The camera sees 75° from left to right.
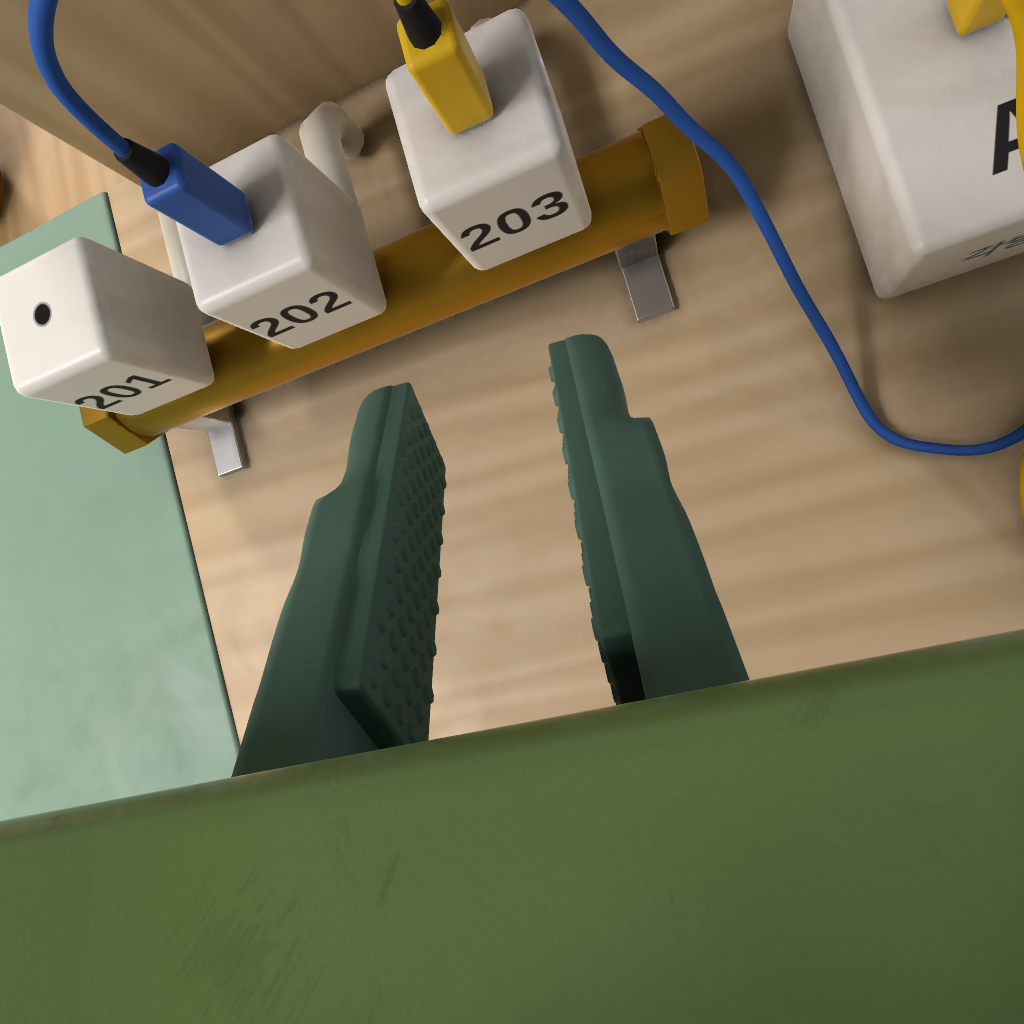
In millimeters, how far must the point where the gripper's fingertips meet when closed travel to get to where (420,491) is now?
39

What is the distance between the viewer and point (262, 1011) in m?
0.040

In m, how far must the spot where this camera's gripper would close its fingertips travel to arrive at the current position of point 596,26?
0.087

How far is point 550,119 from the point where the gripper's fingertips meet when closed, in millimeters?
75

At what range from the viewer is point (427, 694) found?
9.4 cm

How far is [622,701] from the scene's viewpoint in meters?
0.078

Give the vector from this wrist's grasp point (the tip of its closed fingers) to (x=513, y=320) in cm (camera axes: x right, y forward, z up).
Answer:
(0.5, 14.8, 5.5)

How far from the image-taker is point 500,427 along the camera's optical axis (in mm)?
293

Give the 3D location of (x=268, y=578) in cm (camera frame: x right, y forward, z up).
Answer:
(-12.0, 32.5, -3.3)

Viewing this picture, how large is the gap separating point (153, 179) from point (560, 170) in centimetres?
10.2

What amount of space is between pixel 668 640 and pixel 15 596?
42.5 cm

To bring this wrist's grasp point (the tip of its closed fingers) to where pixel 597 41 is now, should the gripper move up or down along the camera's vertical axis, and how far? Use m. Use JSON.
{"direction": "up", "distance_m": 0.081}

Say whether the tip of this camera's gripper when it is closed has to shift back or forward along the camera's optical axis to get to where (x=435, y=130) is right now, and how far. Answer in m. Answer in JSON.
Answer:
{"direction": "forward", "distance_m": 0.031}

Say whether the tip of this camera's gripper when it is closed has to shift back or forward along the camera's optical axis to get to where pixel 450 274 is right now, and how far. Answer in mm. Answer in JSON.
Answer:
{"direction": "forward", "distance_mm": 98}

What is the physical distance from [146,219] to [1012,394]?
404mm

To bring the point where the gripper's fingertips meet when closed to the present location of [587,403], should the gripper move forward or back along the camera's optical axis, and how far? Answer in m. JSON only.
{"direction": "back", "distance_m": 0.039}

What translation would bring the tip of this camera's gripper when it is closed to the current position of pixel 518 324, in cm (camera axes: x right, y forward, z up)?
(0.7, 14.7, 5.3)

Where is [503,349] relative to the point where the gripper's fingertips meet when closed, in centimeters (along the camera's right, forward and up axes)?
(0.0, 14.9, 4.2)

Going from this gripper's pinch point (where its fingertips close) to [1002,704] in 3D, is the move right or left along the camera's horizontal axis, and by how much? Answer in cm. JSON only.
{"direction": "right", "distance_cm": 3.5}

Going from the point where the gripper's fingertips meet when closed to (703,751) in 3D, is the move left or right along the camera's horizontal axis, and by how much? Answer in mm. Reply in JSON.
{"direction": "right", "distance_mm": 17}
